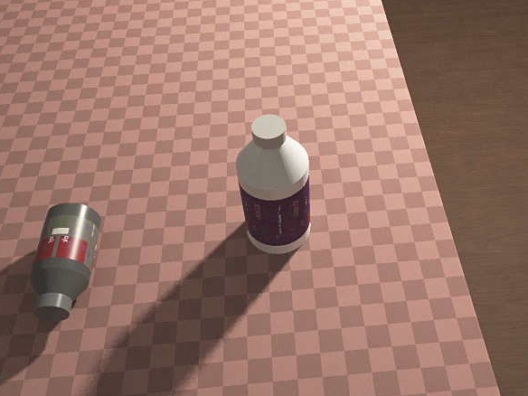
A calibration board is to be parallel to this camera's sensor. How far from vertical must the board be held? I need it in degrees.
approx. 52°
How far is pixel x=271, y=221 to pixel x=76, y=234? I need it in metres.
approx. 0.188 metres
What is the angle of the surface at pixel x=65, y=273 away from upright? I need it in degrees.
approx. 45°
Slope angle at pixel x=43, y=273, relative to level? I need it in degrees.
approx. 34°
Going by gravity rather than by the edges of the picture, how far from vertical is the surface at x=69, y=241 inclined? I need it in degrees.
approx. 64°
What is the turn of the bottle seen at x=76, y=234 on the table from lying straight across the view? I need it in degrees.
approx. 88°
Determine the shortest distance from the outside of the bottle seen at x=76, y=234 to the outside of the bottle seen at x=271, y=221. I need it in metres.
approx. 0.149 metres
